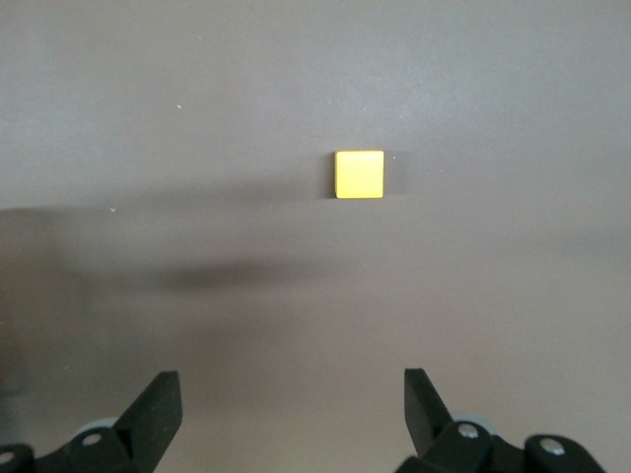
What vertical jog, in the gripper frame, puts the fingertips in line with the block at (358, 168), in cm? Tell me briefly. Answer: Shift 10.6 cm up.
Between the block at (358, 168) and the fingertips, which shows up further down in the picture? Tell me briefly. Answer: In the picture, the fingertips appear further down.
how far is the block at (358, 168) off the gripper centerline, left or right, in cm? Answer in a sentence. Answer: The horizontal offset in the image from the tool tip to the block at (358, 168) is 5.6 cm to the right.
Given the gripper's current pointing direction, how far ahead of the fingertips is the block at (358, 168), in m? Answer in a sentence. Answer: The forward offset of the block at (358, 168) from the gripper's fingertips along the tool axis is 0.259 m.
